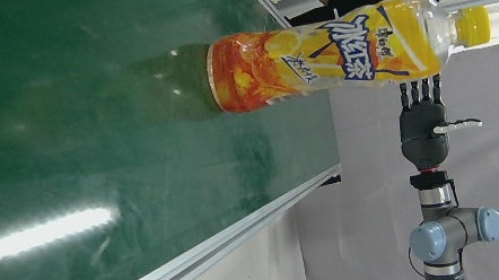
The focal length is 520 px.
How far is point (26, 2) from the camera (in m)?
0.211
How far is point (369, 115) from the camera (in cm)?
163.2
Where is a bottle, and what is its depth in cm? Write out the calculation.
Position in the image: (400, 40)
Endpoints: (343, 17), (356, 86)
Apparent span = sqrt((356 - 343)^2 + (86 - 17)^2) = 70 px
Physical span: about 5.6 cm
Depth = focal length * physical span / apparent span = 520 * 5.6 / 70 = 41.6 cm
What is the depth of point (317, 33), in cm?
42.0
